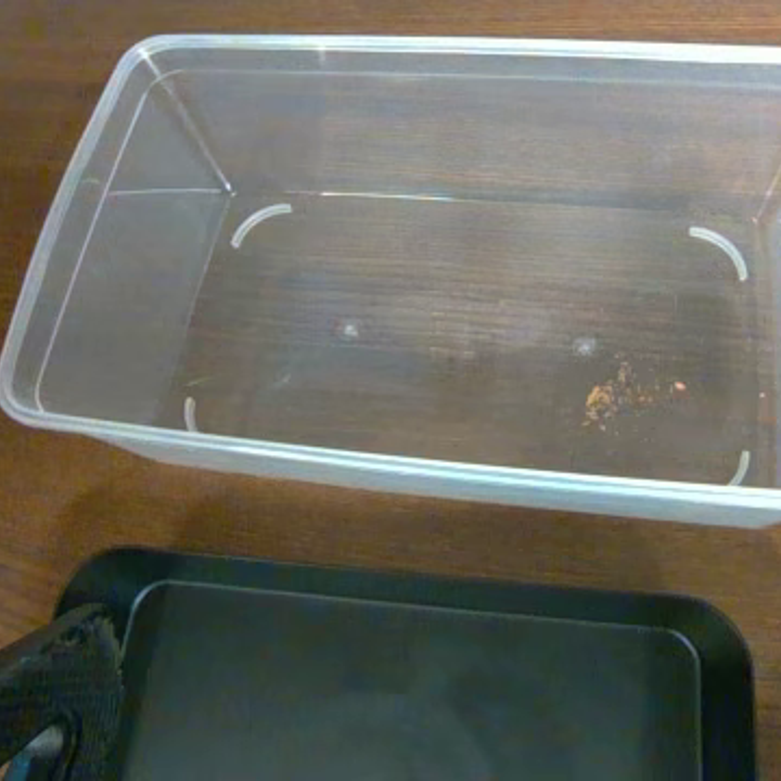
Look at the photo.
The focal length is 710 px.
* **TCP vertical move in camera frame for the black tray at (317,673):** down
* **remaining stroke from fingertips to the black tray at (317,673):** 14.4 centimeters
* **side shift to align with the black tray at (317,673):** left: 6.3 centimeters
